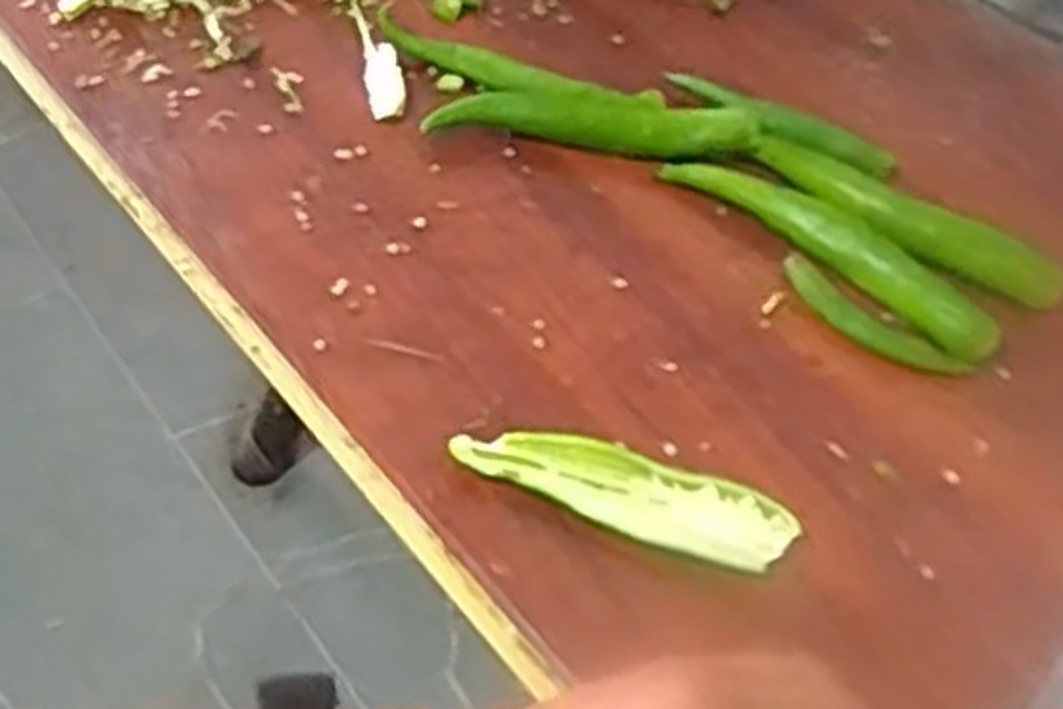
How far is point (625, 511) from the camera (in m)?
0.441
